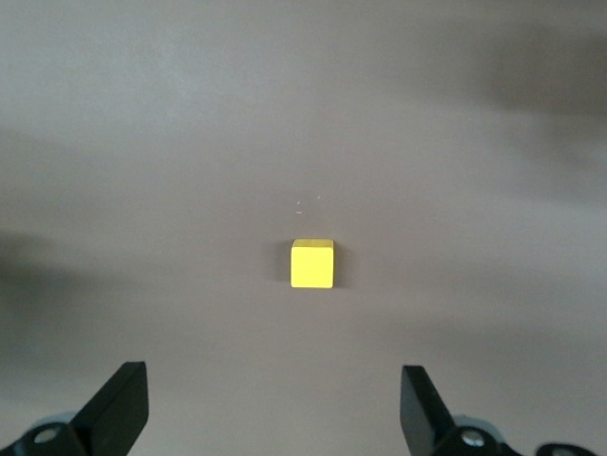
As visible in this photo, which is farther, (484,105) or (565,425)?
(565,425)

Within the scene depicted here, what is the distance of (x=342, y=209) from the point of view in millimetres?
547

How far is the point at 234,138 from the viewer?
1.784ft

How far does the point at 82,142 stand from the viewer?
56.3 centimetres

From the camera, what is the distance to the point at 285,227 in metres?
0.56

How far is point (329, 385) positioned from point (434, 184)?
300 millimetres

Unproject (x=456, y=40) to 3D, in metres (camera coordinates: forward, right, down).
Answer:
(0.500, 0.180, -0.221)

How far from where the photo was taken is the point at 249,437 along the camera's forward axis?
2.011 ft

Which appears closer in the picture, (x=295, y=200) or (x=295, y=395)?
(x=295, y=200)

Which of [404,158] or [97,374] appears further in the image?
[97,374]

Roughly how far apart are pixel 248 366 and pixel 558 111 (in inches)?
19.96

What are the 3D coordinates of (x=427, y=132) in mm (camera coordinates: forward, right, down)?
(521, 151, -116)

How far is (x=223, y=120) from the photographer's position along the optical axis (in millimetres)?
542

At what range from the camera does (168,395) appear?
2.013 ft

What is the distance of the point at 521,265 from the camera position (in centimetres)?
53.7

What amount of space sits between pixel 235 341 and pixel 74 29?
0.45 metres

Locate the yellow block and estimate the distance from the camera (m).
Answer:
[312, 264], 0.500 m

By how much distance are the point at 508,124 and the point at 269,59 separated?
298mm
